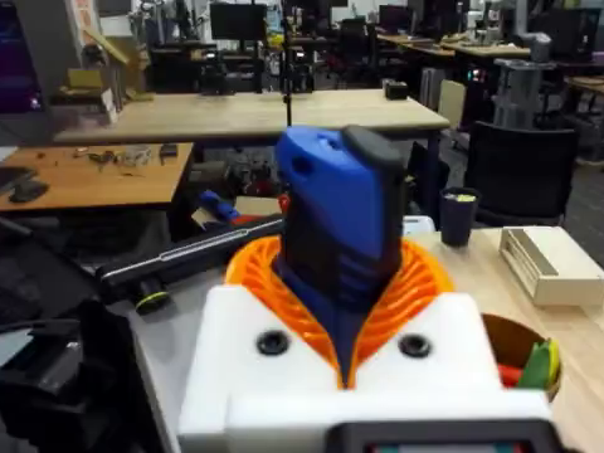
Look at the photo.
[INFO] depth at the slatted wooden box located at column 554, row 266 (m): 0.77
[INFO] nearest pick (the dark office chair located at column 516, row 170, point column 519, row 40): dark office chair located at column 516, row 170
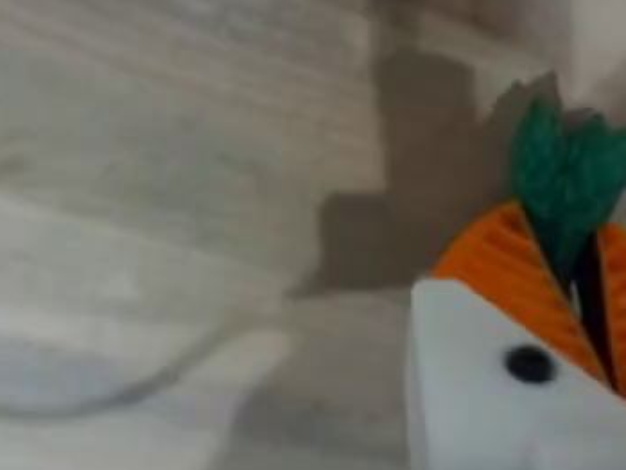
[INFO] depth at the vegetable located at column 574, row 174 (m): 0.18
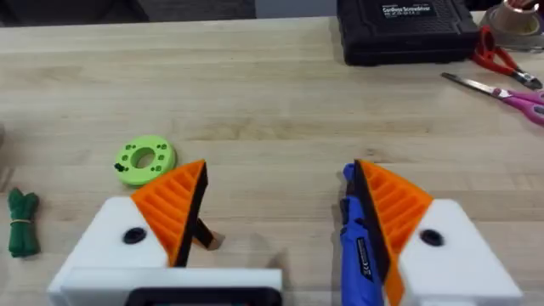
[INFO] depth at the black case located at column 408, row 25 (m): 0.55
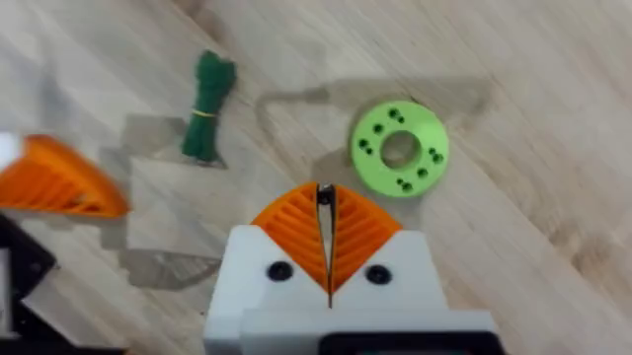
[INFO] depth at point column 480, row 228 (m): 0.36
